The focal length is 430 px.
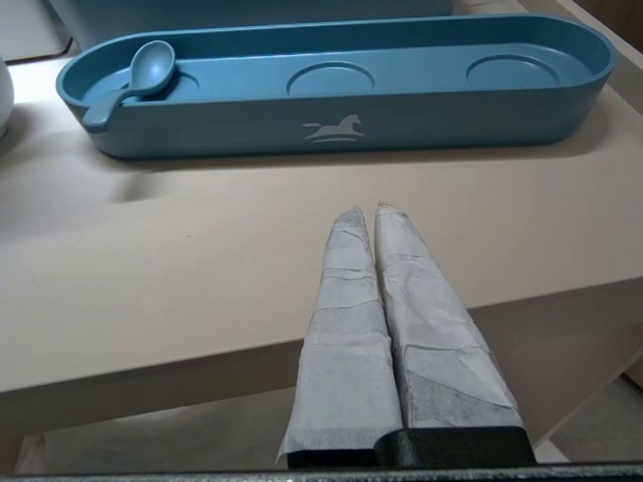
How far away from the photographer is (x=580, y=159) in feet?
0.99

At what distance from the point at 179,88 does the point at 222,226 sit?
0.15 meters

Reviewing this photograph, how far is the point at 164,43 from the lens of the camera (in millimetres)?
367

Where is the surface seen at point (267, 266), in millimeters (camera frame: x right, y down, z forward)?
(-33, 16, 265)

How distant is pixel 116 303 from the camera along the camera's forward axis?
25.7 centimetres

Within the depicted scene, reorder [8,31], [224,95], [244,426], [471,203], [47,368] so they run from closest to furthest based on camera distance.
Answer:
[47,368] < [471,203] < [224,95] < [8,31] < [244,426]

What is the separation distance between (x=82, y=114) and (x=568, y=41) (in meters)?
0.37

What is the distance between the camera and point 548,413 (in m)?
0.56

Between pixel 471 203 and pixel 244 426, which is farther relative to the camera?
pixel 244 426

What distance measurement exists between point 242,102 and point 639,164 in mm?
281

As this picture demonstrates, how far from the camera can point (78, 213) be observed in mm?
310

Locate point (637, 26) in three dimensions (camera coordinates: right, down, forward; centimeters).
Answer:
(62.6, -42.6, 82.7)

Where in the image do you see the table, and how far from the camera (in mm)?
[175,267], 271 mm

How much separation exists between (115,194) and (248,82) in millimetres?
137

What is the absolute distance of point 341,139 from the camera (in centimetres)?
31.4

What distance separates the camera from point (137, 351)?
235 millimetres

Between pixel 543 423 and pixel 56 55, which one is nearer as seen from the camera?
pixel 56 55

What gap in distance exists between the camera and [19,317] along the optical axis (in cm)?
25.7
